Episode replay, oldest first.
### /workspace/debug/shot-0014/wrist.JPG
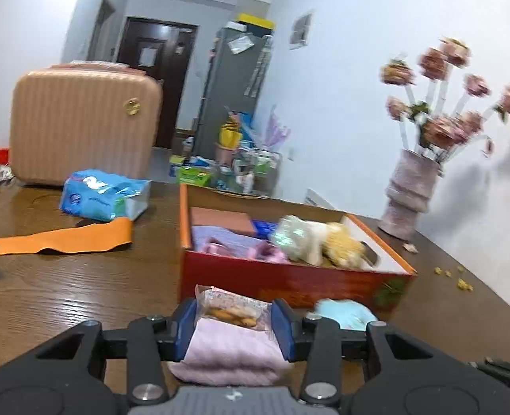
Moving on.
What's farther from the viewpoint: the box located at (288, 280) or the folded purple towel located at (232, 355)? the box
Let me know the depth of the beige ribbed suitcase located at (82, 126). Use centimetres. 46.3 centimetres
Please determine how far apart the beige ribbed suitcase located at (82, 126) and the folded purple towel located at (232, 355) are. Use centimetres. 47.3 centimetres
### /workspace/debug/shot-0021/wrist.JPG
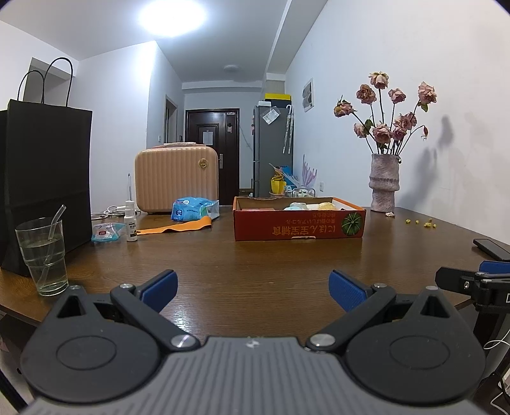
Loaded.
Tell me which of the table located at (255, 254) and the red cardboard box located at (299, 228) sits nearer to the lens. the table
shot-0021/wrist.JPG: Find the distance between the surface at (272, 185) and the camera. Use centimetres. 317.7 centimetres
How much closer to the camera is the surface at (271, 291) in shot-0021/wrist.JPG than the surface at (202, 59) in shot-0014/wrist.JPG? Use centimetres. 396.6 centimetres
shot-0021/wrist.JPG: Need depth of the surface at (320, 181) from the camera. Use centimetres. 228.7 centimetres
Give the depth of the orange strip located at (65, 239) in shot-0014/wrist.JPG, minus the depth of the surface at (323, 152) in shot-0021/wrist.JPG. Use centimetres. -181.3 centimetres
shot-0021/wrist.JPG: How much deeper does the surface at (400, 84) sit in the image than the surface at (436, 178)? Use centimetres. 13.8 centimetres
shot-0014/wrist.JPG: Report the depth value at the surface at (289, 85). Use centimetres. 228.7 centimetres
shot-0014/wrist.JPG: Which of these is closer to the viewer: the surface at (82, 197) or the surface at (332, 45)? the surface at (82, 197)
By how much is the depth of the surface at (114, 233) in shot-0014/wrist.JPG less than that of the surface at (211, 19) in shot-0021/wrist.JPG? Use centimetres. 176.2 centimetres
